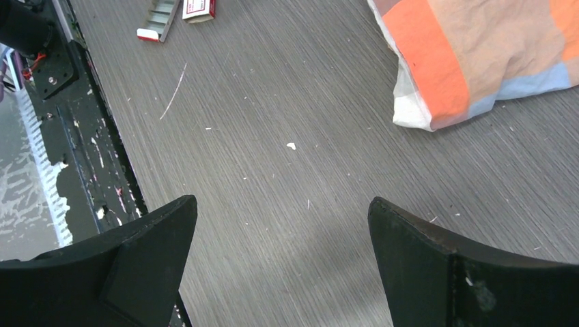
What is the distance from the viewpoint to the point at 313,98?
32.1cm

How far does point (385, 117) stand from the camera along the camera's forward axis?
29.6 centimetres

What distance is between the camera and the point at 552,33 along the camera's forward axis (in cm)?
23.6

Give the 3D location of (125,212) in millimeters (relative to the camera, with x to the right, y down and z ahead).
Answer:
(-200, 57, 365)

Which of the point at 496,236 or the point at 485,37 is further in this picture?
the point at 496,236

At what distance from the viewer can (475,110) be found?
0.24m

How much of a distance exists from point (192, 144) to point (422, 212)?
0.26 metres

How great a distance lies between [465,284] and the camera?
0.07m

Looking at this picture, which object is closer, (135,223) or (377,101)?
(135,223)

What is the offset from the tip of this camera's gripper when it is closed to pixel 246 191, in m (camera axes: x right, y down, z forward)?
(-0.040, 0.009, 0.175)

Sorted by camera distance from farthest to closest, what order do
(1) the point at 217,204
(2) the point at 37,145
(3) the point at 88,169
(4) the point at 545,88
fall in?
(2) the point at 37,145
(3) the point at 88,169
(1) the point at 217,204
(4) the point at 545,88

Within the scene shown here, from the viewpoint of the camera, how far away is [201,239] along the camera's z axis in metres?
0.33

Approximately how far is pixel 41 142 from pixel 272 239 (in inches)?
14.81

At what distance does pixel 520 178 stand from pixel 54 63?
23.75 inches

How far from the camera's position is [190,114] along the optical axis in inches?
14.28

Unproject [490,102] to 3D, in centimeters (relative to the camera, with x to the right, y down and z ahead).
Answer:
(17.0, -5.4, 24.2)

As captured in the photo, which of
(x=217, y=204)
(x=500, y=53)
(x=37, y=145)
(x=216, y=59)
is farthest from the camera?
(x=37, y=145)

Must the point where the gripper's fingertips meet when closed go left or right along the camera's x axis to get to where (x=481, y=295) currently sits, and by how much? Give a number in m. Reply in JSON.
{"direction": "right", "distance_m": 0.045}

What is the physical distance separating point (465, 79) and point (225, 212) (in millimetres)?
257

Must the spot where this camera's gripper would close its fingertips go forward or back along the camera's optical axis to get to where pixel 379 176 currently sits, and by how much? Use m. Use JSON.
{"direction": "forward", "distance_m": 0.138}

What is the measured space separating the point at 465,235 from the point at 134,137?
38.8cm

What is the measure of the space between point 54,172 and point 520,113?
55.3cm

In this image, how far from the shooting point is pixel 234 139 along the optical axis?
339mm

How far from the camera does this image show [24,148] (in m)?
0.43

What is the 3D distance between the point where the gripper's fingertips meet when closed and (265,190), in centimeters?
17.0

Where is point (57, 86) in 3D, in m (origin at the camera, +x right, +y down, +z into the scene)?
(-0.335, -0.119, 0.427)
